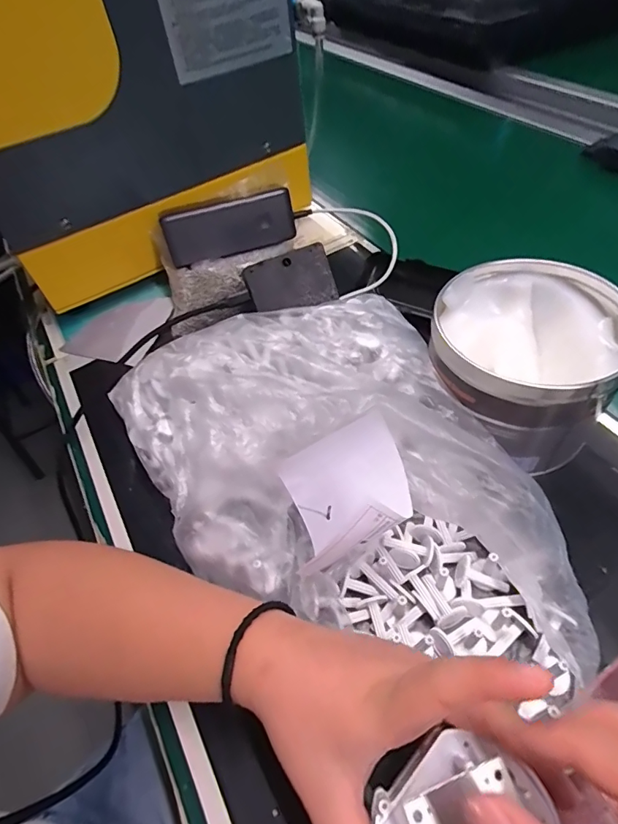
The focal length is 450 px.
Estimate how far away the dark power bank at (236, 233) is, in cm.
45.0
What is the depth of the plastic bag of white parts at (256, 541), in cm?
30.4
